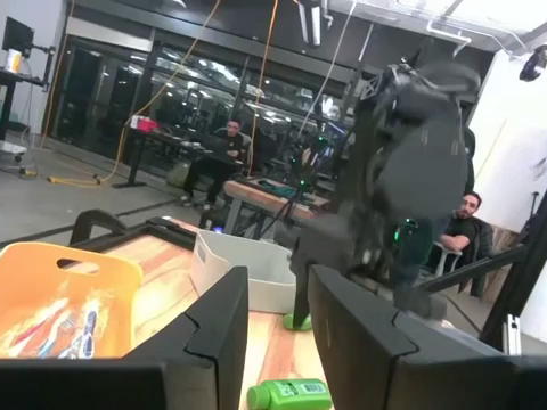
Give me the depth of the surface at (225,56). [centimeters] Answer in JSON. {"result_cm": 427.7}
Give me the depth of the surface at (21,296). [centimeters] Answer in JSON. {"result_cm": 39.2}
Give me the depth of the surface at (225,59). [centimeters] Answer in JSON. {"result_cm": 428.2}
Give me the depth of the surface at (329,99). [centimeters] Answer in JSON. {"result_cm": 406.8}
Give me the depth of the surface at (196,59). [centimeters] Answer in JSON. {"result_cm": 435.0}
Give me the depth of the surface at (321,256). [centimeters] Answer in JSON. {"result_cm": 34.2}
